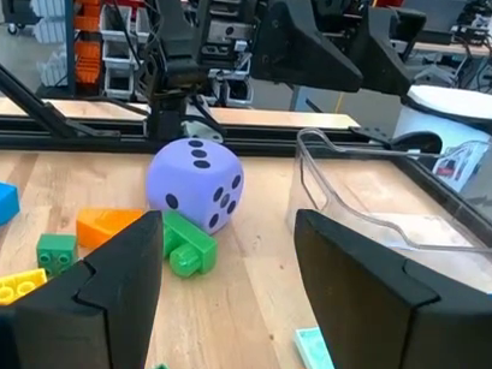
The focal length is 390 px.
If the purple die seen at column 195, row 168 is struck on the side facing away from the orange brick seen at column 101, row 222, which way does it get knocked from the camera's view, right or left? Left.
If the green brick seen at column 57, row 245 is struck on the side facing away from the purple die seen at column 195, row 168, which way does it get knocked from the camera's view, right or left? Right.
